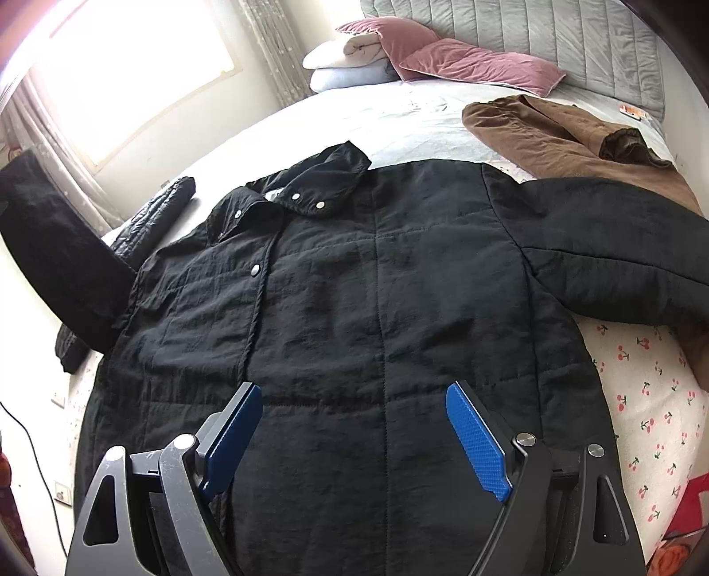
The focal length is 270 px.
Which is the more distant of pixel 372,312 and pixel 446,507?
pixel 372,312
What distance separates pixel 375,457 from the camera, in cm? Number only.
14.7
how much further is pixel 167,365 than pixel 290,376 from the cam
Give it in cm. Number only.
4.1
how far pixel 372,312 from pixel 375,457
Give it in cm. Number only.
10.6
